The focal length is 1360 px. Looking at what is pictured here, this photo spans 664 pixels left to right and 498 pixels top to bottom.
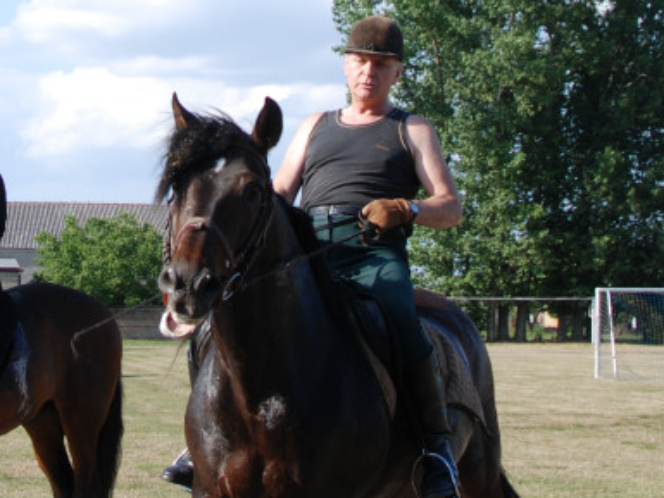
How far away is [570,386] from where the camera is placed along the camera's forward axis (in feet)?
106

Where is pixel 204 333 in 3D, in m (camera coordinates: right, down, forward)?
(-0.46, 0.31, 4.94)

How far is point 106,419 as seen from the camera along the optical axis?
26.7 feet

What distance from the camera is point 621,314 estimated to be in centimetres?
4470

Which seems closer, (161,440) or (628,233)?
(161,440)

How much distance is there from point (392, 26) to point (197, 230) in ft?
5.86

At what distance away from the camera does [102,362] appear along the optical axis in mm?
8127

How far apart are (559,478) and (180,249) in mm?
11159

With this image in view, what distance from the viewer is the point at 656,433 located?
2054cm

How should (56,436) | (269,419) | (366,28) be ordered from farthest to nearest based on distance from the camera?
(56,436), (366,28), (269,419)

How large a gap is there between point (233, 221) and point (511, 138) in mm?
53235

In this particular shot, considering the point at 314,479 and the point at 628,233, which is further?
the point at 628,233

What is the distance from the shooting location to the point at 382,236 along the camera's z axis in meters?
5.27

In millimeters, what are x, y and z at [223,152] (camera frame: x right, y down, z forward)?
(-343, -304, 4292)

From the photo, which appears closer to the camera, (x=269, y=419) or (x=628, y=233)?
(x=269, y=419)

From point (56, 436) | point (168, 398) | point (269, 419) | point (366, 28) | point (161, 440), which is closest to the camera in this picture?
point (269, 419)

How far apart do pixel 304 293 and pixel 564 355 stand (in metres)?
45.4

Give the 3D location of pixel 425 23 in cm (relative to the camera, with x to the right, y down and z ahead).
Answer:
(382, -953, 5895)

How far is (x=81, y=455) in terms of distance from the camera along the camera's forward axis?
26.1 ft

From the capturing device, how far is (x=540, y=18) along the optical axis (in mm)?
57188

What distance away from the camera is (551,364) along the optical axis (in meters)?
42.9

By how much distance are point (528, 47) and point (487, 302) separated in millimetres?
10685

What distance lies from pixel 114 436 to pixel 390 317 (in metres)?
3.41
